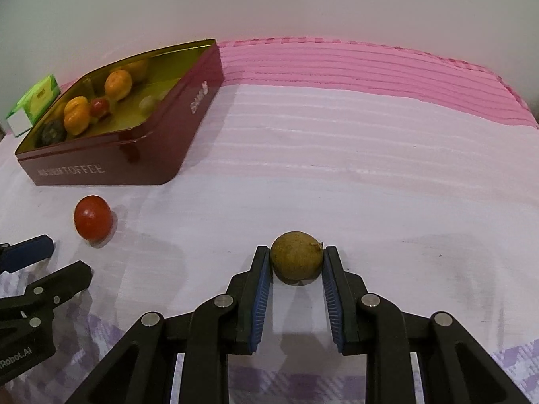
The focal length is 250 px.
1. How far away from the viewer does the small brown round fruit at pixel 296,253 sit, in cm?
11.0
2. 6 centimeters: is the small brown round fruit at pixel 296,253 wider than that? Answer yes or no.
No
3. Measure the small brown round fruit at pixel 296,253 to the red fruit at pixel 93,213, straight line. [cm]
13.4
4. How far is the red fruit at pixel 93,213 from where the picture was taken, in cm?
11.9
